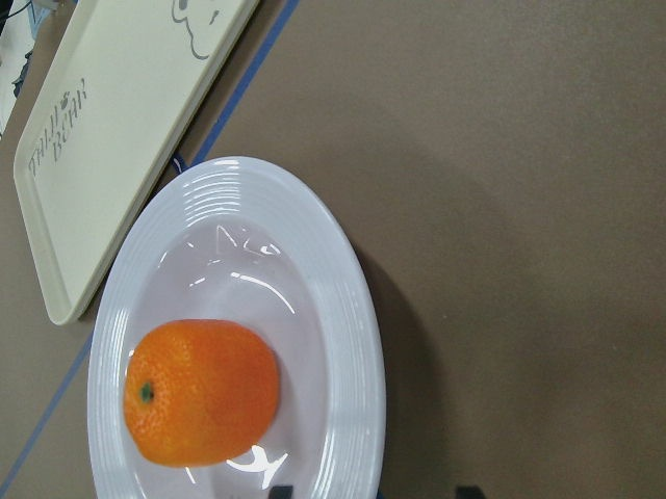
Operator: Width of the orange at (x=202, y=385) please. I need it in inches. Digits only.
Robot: 3
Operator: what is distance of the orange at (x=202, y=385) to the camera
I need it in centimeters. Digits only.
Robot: 20
